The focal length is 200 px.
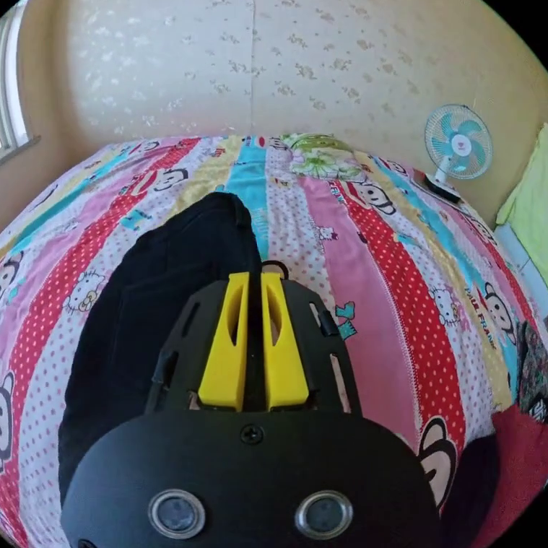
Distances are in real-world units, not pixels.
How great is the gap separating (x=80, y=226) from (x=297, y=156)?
75.3cm

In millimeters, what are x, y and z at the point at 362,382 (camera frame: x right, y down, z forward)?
(120, 141, 231)

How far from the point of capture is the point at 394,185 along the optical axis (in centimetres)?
70.7

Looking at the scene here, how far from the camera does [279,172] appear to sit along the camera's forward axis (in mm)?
613

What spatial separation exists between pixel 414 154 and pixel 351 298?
45.29 inches

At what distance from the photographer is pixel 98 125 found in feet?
2.38

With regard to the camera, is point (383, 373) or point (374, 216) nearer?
point (383, 373)

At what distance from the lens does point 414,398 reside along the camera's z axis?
0.21 meters

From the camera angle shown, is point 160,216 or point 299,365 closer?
point 299,365

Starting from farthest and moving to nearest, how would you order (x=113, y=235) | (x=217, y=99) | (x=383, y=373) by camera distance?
1. (x=217, y=99)
2. (x=113, y=235)
3. (x=383, y=373)

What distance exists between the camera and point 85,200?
0.43m

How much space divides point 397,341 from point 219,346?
0.30 m

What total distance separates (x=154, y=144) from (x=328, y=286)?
1.06 m

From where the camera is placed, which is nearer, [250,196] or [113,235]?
[113,235]

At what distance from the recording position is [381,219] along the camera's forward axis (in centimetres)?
49.9

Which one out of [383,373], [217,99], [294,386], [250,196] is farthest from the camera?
[217,99]

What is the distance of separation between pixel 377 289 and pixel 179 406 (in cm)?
35.9

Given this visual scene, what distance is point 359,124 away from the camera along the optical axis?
0.83 metres

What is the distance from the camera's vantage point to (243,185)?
0.52 metres

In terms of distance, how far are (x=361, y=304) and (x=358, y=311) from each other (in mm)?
16

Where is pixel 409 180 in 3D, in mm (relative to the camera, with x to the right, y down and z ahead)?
(664, -445, 800)

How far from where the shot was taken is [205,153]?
68.3cm

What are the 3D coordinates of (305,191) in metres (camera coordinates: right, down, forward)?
(0.093, -0.233, 0.547)
